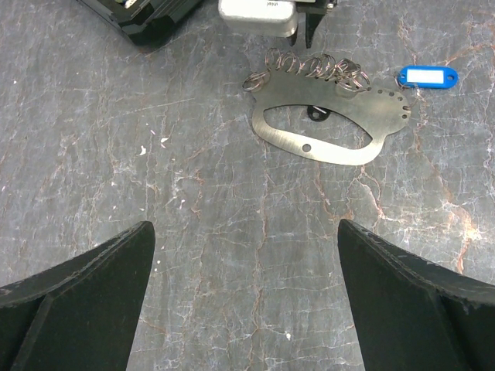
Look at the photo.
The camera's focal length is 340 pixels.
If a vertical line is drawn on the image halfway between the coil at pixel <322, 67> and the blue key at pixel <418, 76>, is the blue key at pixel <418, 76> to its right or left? Right
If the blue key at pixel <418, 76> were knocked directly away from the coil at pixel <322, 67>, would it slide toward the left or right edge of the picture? Right
